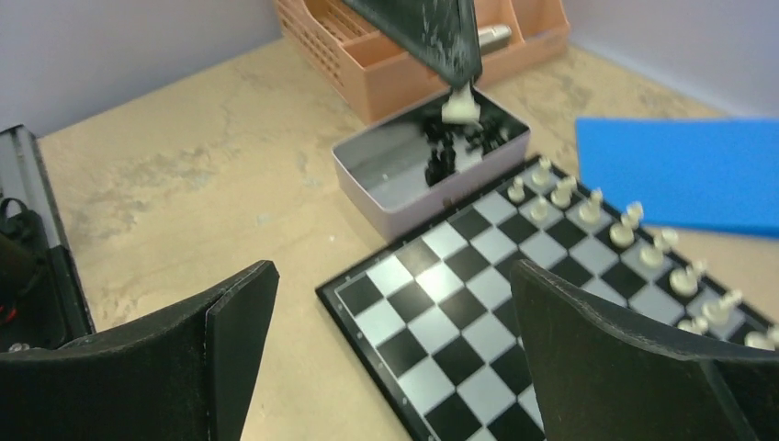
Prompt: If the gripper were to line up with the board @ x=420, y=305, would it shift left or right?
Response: right

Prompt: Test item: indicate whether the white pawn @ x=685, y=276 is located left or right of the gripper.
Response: right

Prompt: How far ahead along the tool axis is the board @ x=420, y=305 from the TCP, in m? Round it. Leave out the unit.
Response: 0.08

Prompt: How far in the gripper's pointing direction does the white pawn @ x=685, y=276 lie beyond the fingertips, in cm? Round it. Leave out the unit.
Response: 9

